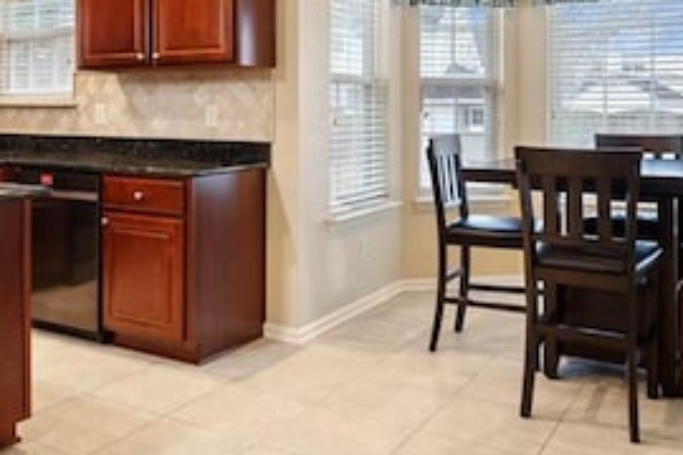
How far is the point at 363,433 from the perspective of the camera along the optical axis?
308cm

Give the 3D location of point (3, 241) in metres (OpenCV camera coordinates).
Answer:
(-1.15, 0.05, 2.64)

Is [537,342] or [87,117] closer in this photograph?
[537,342]

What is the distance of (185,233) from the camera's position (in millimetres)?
3626

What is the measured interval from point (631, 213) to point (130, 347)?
7.80ft

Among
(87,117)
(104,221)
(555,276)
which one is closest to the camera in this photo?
(555,276)

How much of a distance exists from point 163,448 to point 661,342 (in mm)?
2087

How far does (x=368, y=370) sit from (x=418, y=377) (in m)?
0.23

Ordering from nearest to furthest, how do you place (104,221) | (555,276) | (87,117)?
(555,276), (104,221), (87,117)

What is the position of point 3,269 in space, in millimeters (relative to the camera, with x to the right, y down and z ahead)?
(-1156, 141, 2658)

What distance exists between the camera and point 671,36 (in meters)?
4.90

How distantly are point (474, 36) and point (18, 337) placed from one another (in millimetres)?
3554

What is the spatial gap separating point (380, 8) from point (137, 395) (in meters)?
2.71

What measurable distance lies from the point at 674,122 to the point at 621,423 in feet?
7.72

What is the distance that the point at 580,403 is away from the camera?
3.47 metres

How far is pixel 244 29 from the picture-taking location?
3.80 metres

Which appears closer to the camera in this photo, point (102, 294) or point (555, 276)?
point (555, 276)

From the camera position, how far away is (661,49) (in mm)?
4937

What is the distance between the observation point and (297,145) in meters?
4.02

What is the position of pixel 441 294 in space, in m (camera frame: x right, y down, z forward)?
(0.46, 0.30, 3.98)

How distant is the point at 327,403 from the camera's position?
3.36 m

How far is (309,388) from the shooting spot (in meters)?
3.53

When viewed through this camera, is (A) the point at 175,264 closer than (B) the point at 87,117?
Yes
